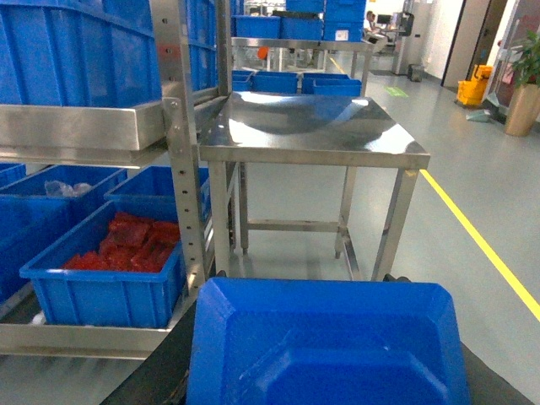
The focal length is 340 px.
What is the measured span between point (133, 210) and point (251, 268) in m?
0.643

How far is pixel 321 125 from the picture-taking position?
1003 millimetres

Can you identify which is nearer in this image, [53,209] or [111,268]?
[111,268]

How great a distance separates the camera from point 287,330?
0.067 meters

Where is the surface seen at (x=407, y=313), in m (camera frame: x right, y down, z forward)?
(0.025, 0.020, 0.066)

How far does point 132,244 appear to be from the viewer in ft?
3.589

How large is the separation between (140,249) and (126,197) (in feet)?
0.838

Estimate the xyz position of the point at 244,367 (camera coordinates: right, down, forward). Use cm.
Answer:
(-0.6, 3.0, 6.5)

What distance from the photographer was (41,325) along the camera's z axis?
85.8cm

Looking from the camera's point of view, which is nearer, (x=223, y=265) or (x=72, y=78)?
(x=72, y=78)

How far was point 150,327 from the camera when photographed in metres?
0.885

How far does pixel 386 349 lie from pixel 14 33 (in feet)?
2.258

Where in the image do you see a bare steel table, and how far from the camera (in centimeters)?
(312, 126), 99.2 centimeters

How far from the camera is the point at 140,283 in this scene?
2.718 ft

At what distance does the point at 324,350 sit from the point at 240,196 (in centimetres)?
150.5

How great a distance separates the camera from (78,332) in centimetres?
86.0

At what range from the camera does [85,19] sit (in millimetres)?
554

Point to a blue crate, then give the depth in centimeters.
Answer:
[101,296], 84.5 centimeters

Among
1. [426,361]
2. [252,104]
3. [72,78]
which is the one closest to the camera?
[426,361]
